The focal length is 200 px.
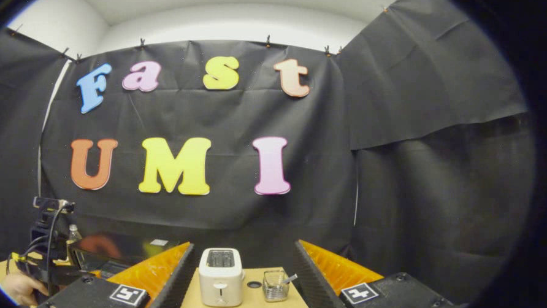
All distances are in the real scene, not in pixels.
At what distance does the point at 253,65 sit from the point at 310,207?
913 mm

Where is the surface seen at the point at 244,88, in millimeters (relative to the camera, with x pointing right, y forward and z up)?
(-140, 978, 391)

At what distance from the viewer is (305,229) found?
909mm

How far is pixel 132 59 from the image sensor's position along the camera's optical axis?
0.838 meters

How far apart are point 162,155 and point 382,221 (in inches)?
41.84

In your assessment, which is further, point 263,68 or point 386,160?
point 263,68

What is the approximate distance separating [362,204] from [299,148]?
1.459 ft

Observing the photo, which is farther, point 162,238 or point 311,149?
point 311,149

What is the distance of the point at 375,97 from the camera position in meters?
0.804

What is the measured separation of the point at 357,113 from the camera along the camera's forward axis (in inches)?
37.59

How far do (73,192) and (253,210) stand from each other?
990 millimetres

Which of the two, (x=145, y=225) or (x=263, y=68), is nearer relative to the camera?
(x=145, y=225)

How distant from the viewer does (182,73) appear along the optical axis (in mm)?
910

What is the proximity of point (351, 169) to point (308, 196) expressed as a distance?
0.284 m

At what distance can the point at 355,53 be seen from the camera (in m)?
0.901

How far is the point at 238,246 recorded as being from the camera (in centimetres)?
82.4

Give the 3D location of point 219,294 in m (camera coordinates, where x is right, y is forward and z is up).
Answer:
(-0.134, 0.417, -0.462)

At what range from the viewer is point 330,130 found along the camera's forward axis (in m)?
1.019

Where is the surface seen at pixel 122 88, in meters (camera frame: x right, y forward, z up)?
(-0.809, 0.806, 0.445)

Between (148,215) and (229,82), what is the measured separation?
86.2 cm

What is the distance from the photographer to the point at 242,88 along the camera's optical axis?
976 mm
